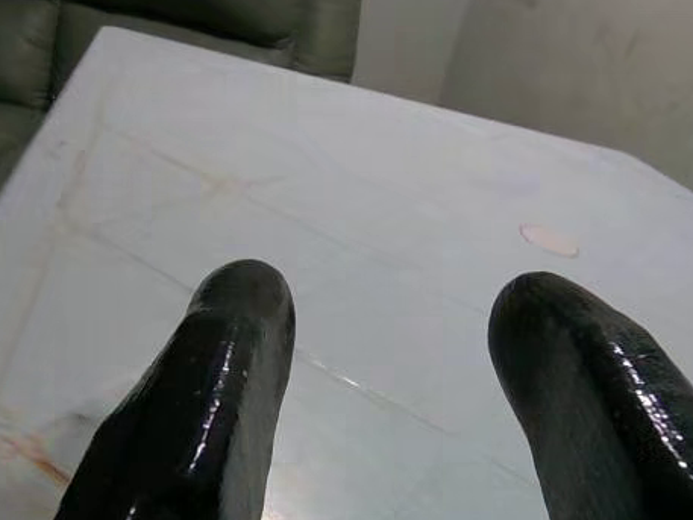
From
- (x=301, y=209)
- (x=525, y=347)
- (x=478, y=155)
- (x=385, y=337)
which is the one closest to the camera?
(x=525, y=347)

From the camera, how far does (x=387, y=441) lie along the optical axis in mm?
249

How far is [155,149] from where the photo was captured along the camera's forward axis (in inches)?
17.08

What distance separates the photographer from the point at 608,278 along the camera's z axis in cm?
46.5

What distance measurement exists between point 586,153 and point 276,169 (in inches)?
20.80

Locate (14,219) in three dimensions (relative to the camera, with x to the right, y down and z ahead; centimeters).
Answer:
(-17.1, -2.1, 31.2)

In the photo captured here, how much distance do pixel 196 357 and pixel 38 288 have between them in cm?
23.4

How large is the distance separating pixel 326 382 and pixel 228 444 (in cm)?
21.1

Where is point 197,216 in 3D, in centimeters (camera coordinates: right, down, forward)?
(-9.0, -2.7, 36.8)

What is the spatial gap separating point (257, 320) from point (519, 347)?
42 millimetres

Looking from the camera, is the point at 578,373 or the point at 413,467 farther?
the point at 413,467

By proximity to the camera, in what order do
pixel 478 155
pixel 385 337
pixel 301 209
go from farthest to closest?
pixel 478 155 → pixel 301 209 → pixel 385 337

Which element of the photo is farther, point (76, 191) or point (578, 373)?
point (76, 191)

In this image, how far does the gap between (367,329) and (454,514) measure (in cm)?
10.9

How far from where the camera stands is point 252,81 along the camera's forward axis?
736 millimetres

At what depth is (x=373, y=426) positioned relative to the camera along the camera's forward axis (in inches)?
10.02

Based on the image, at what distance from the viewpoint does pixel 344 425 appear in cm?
25.1

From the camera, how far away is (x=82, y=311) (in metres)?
0.27

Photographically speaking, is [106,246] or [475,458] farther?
[106,246]

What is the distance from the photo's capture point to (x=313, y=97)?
2.419 feet

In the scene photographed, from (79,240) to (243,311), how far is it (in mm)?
264

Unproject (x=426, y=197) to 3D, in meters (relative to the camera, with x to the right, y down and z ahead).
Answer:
(0.066, -0.052, 0.503)

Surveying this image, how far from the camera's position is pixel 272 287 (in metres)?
0.09
